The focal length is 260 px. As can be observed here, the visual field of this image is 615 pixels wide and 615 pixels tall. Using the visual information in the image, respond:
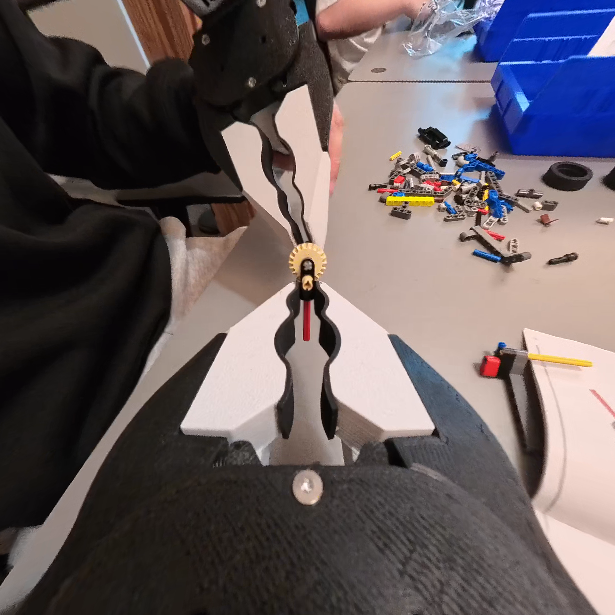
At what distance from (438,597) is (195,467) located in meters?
0.048

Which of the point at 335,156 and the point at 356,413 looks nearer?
the point at 356,413

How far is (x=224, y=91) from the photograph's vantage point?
16.4 cm

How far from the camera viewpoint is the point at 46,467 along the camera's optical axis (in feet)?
0.596

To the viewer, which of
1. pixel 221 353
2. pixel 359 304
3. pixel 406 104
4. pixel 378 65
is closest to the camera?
pixel 221 353

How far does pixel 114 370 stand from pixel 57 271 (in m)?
0.096

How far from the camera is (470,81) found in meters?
0.527

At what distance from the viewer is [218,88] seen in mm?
165

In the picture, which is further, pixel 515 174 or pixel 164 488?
pixel 515 174

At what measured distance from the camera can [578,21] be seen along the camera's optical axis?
37.3 cm

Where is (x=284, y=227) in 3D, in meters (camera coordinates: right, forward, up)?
(-0.015, 0.172, 0.053)

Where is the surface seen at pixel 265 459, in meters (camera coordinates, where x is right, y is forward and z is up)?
(-0.027, 0.168, -0.099)

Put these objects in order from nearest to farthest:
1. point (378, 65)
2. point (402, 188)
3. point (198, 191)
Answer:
1. point (402, 188)
2. point (198, 191)
3. point (378, 65)

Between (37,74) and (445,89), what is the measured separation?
62.9cm

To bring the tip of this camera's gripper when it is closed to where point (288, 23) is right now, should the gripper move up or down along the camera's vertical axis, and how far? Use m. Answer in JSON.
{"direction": "up", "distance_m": 0.152}

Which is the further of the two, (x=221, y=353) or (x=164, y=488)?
(x=221, y=353)

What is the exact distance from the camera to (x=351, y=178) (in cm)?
36.1

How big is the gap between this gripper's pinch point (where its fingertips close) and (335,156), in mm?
120

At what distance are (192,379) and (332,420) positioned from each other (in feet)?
0.140

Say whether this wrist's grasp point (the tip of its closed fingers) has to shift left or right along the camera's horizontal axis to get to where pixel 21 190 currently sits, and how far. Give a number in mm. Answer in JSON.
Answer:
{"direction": "left", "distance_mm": 241}

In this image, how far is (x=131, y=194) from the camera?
439mm

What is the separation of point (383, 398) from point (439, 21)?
0.932 meters

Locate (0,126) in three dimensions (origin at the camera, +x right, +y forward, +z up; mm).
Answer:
(-249, 209, 147)

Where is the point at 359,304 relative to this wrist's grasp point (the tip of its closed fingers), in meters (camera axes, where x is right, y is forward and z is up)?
(0.048, 0.087, -0.012)

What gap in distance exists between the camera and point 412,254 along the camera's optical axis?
270 millimetres

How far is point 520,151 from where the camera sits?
0.353m

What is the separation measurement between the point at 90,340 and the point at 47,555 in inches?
5.46
